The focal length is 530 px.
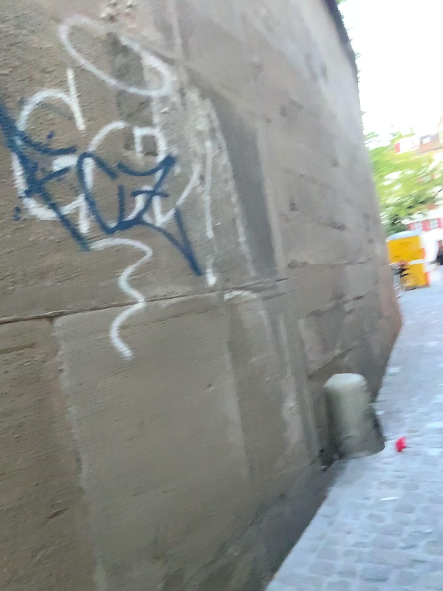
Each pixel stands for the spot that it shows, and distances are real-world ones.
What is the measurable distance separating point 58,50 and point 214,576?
5.84 ft

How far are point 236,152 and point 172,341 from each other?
1.05 metres

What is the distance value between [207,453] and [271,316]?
835 mm

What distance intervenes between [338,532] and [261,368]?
79 cm

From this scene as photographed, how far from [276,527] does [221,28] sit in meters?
2.20

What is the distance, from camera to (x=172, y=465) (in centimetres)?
173

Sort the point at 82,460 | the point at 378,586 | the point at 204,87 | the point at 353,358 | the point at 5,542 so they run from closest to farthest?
the point at 5,542 < the point at 82,460 < the point at 378,586 < the point at 204,87 < the point at 353,358

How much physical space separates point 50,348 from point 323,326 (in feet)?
7.99

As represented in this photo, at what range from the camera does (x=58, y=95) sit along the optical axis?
148cm

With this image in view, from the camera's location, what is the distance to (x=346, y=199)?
164 inches

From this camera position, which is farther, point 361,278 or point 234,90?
point 361,278

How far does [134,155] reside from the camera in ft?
5.86

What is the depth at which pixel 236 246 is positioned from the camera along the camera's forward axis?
228 centimetres

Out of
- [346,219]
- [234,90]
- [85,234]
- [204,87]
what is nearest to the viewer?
[85,234]

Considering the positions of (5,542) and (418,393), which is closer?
(5,542)

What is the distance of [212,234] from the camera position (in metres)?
2.10

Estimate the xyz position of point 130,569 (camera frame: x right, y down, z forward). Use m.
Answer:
(-0.25, 0.76, 1.46)

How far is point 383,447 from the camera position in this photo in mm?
3215

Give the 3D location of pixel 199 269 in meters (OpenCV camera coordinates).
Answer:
(-0.08, -0.10, 1.99)

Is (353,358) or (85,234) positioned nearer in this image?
(85,234)

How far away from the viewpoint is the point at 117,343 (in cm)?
155

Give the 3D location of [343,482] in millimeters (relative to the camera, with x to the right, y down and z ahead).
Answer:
(642, 984, 2794)

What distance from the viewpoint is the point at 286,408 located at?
8.33 feet
